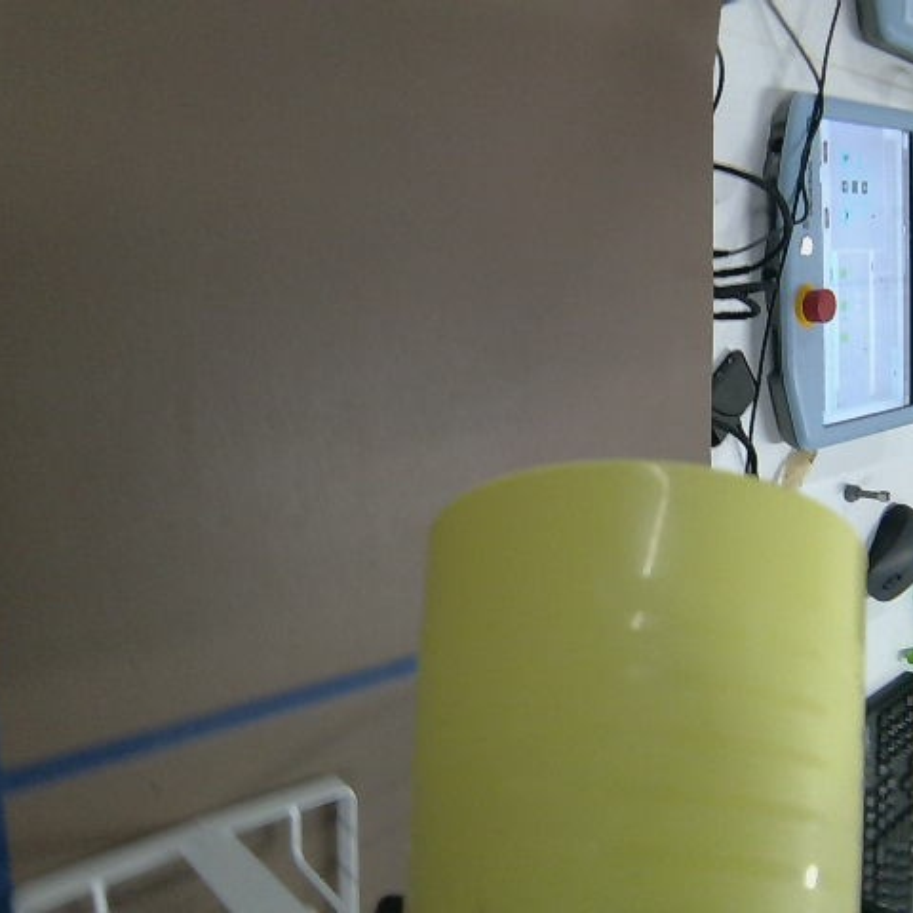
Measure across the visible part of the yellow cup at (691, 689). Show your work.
Real size ≈ 6.2 cm
Edge pixels: (418, 686), (863, 691)
Apparent size = √((863 − 418)² + (691 − 686)²) = 445 px
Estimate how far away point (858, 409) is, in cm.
80.6
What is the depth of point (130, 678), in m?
0.367
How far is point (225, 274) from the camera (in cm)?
34.8
